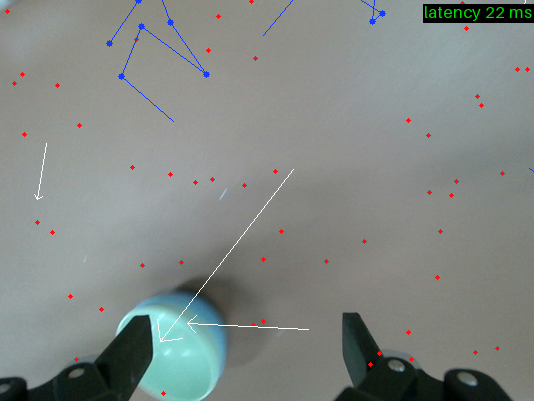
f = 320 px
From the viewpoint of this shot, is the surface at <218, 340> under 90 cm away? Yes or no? yes
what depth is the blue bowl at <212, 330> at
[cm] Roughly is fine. 38 cm
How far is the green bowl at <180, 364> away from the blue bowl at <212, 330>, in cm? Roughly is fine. 6 cm
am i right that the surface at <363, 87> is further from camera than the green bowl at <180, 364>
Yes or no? no
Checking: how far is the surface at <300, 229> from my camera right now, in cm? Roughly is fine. 38 cm
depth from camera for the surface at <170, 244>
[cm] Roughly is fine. 43 cm
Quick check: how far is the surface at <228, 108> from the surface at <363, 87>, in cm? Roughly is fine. 15 cm
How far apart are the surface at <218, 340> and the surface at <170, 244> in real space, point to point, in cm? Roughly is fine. 14 cm
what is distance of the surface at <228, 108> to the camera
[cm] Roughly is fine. 37 cm
